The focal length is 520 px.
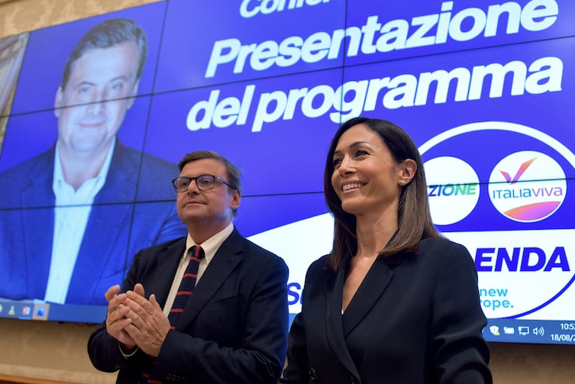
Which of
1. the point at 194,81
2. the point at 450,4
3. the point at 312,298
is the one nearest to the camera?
the point at 312,298

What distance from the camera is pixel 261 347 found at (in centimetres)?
166

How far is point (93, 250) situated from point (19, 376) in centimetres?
102

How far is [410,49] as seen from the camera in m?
2.93

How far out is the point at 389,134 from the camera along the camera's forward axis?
1.38 meters

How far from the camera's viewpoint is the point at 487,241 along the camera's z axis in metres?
2.39

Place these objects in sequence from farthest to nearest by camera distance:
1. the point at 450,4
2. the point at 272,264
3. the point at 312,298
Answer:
1. the point at 450,4
2. the point at 272,264
3. the point at 312,298

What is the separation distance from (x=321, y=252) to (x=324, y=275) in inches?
53.0

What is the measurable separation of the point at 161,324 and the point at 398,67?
2.02 m

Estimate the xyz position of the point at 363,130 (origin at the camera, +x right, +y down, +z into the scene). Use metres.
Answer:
(0.21, -0.17, 1.40)

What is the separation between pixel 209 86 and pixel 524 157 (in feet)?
6.56

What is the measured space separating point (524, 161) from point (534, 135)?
5.4 inches

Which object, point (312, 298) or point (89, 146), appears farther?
point (89, 146)

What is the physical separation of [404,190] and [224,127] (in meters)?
2.06

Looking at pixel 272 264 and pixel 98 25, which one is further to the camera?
pixel 98 25

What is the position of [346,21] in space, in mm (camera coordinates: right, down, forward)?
(361, -1046, 3187)

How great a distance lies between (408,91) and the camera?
2.82m

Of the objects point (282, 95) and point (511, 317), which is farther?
point (282, 95)

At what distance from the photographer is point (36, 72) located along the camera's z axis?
164 inches

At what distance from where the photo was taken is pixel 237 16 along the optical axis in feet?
11.7

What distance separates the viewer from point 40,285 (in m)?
3.43

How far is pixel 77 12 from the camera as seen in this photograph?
454 centimetres

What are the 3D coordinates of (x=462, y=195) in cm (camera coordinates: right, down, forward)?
(85, 2, 250)
